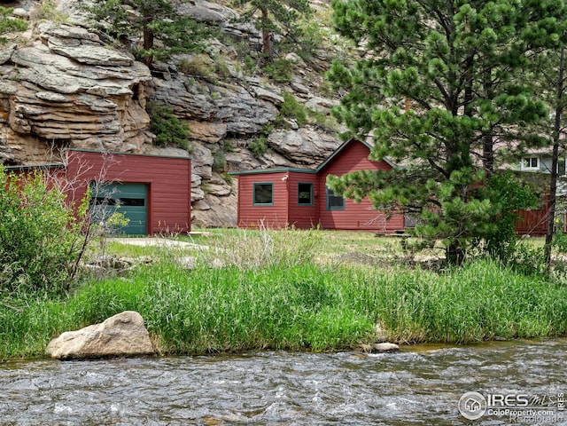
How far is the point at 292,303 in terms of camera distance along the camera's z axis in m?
9.19

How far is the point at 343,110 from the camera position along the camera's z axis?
46.4ft

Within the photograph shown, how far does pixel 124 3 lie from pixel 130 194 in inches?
567

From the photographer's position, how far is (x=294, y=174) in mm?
29500

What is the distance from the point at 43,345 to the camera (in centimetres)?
818

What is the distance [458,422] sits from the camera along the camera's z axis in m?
5.62

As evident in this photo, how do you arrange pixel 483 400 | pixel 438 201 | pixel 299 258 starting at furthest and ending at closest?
pixel 438 201, pixel 299 258, pixel 483 400

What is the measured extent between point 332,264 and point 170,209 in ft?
43.3

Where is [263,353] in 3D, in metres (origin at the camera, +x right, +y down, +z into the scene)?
(-0.26, 1.82, 8.34)

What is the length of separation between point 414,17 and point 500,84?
92.9 inches

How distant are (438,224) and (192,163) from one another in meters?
21.8

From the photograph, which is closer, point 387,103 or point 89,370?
point 89,370

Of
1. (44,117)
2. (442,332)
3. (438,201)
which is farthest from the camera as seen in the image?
(44,117)

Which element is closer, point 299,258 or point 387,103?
point 299,258

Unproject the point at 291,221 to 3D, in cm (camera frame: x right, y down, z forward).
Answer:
(34, 38, 2925)

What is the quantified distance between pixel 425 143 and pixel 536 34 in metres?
2.92

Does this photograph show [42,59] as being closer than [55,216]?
No

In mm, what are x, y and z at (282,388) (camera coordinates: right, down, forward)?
(-14, 1806, 6645)

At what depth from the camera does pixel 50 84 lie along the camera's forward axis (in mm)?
27453

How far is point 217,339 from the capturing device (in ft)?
27.7

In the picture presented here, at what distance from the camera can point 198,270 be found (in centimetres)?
1022

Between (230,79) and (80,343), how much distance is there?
32397 millimetres

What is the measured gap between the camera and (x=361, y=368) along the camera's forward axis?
7.58 metres
